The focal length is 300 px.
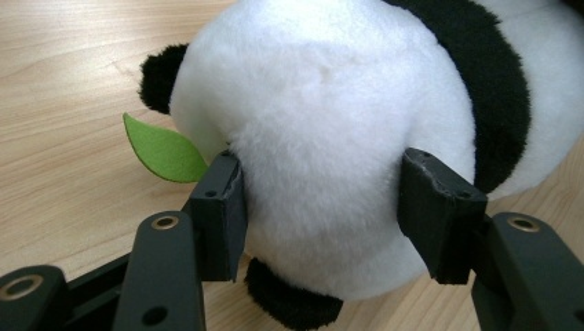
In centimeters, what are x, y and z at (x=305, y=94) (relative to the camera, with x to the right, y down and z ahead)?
(0.4, -2.0, 8.5)

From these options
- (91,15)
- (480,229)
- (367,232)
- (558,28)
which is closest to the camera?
(480,229)

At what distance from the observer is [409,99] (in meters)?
0.092

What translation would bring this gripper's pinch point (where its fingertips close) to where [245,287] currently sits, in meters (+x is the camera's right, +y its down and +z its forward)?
(-0.032, 0.057, 0.033)

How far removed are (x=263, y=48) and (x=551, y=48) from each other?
12.6 cm

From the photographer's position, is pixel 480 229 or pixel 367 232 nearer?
pixel 480 229

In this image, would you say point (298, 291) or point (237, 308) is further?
point (237, 308)

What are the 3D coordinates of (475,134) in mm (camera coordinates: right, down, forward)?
(68, -12, 110)

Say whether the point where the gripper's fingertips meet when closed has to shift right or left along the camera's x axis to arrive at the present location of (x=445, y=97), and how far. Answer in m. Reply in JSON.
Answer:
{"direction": "right", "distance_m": 0.041}

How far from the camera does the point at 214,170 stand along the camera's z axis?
0.278ft

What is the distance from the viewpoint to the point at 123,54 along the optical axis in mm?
211

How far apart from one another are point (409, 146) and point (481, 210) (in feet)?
0.108

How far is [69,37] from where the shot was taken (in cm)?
20.5

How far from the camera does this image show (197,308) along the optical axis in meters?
0.048

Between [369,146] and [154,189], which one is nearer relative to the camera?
[369,146]

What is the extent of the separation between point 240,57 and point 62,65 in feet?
0.554

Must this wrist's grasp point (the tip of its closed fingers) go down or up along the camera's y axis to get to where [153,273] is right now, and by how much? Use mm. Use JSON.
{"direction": "down", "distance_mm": 18}

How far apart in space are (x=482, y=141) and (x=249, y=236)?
0.302 ft

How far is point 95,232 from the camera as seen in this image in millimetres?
139

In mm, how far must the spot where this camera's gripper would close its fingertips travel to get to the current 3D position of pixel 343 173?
27

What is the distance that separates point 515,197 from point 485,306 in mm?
238

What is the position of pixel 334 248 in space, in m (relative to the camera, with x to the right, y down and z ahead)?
(0.013, 0.025, 0.091)

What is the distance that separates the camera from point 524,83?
0.404 ft

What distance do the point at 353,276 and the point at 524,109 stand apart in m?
0.100

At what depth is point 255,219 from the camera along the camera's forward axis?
9.4 centimetres

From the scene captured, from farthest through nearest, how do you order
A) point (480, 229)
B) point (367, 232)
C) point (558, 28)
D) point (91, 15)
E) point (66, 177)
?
point (91, 15)
point (66, 177)
point (558, 28)
point (367, 232)
point (480, 229)

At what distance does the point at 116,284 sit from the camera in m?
0.067
